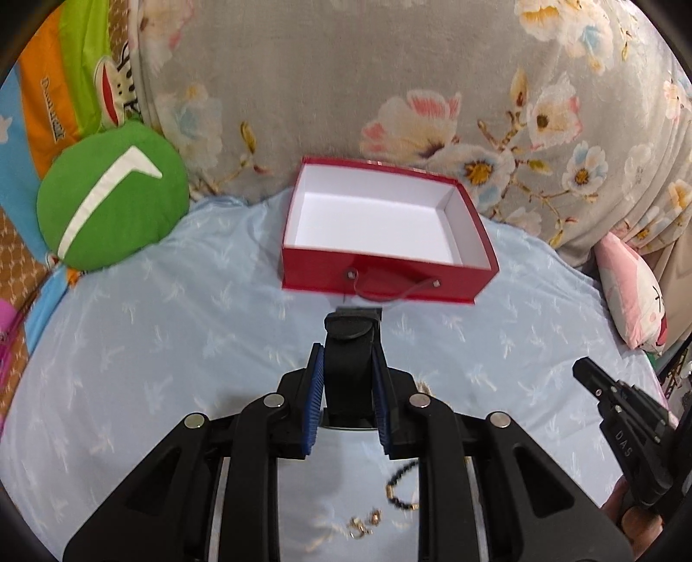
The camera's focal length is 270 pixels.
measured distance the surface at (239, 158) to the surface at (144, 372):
42.8 cm
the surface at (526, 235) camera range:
57.5 cm
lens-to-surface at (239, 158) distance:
47.1 cm
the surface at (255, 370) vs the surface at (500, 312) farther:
the surface at (500, 312)
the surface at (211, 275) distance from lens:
38.8 cm
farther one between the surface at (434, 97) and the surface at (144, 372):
the surface at (434, 97)
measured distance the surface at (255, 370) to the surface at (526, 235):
68.5 cm
